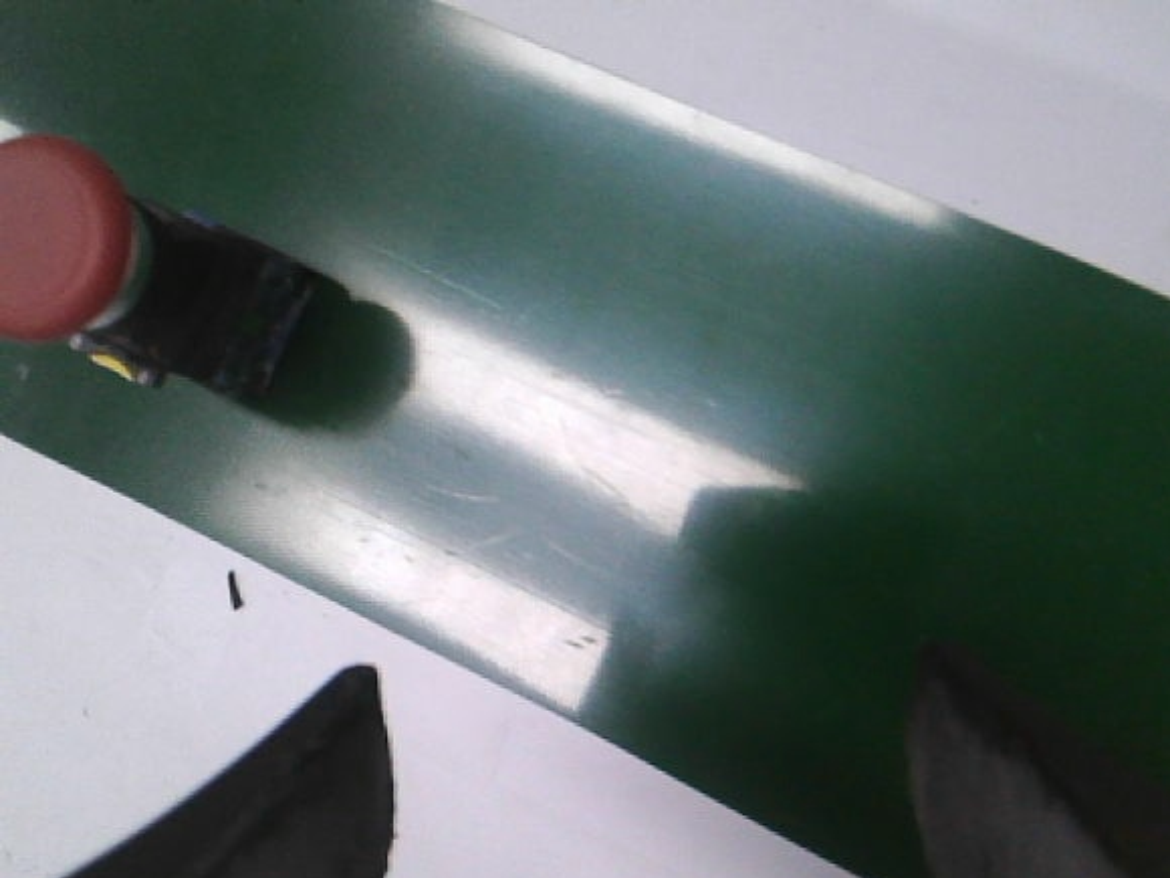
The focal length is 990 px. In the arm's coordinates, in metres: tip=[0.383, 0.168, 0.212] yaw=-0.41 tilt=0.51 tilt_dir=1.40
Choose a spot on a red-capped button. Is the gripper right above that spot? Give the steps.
Red-capped button: pixel (65, 206)
Going straight down, the gripper lands at: (728, 661)
Gap right in the image ≈ -0.107 m
Gap up in the image ≈ 0.086 m
Image right, in the arm's axes = (cos(yaw), sin(yaw)) = (cos(-0.41), sin(-0.41)) = (0.917, -0.399)
Image up, in the arm's axes = (-sin(yaw), cos(yaw)) = (0.399, 0.917)
Move = gap right * image right + gap up * image up = -0.107 * (0.917, -0.399) + 0.086 * (0.399, 0.917) = (-0.064, 0.122) m
New position = tip + move = (0.383, 0.168) + (-0.064, 0.122) = (0.319, 0.290) m
Length of the move = sqrt((-0.064)^2 + 0.122^2) = 0.138 m
Lined up (within 0.02 m)? 0.138 >= 0.02, so no
